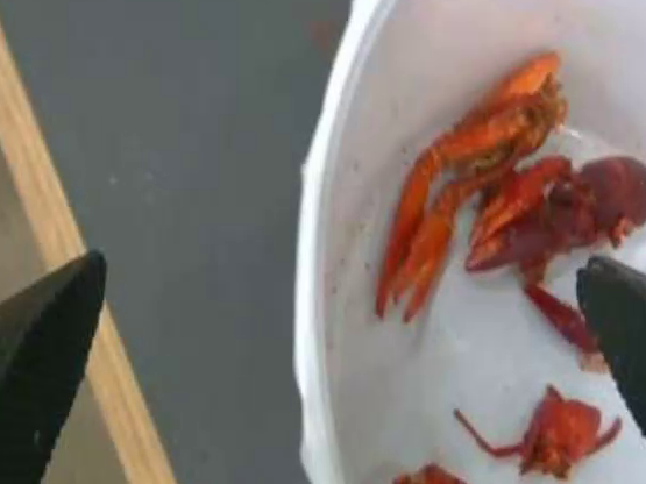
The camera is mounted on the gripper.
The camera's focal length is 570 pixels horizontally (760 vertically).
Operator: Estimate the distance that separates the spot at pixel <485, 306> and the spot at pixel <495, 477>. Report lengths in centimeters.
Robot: Estimated: 5.2 cm.
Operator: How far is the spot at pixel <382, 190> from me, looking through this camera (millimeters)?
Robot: The spot at pixel <382, 190> sits about 237 mm away.
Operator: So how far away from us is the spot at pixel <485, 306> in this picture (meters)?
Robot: The camera is 0.240 m from the spot at pixel <485, 306>.
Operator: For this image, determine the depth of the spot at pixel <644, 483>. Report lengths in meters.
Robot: Estimated at 0.234 m.
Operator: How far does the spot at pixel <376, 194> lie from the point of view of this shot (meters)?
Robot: Roughly 0.235 m from the viewpoint.
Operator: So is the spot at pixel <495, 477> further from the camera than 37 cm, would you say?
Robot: Nope
